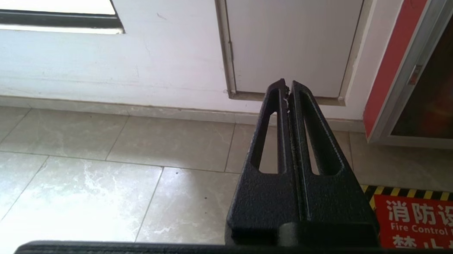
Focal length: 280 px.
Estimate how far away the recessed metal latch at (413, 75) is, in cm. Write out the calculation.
Real span ≈ 7.5 cm
Edges: (410, 84), (419, 64)
Span in the image = √((419 - 410)² + (84 - 64)²) = 22 px
Distance from the camera = focal length · real span / span in the image = 280 · 7.5 / 22 = 95.5 cm
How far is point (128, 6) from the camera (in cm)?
107.3
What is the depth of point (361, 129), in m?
1.43
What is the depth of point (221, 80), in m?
1.30
